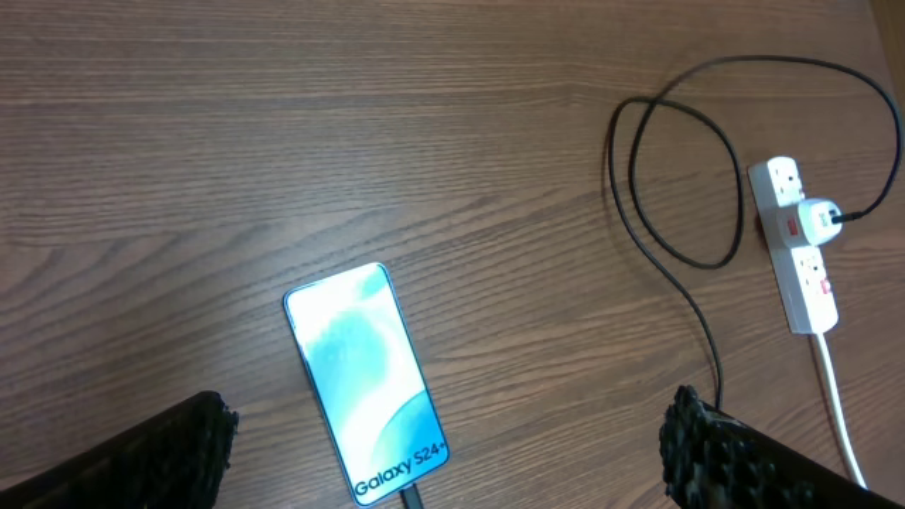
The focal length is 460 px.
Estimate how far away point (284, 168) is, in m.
0.330
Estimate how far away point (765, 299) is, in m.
0.525
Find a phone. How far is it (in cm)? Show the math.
Pixel: (344, 311)
Edge pixels: (319, 401), (419, 366)
Apparent size = √((419 - 319)² + (401 - 366)²) = 106 px
Actual size ≈ 7.3 cm
Distance from the camera = focal length × actual size / apparent size = 460 × 7.3 / 106 = 31.7 cm
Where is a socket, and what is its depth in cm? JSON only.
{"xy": [802, 280], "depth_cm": 51.7}
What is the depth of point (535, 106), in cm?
43.0
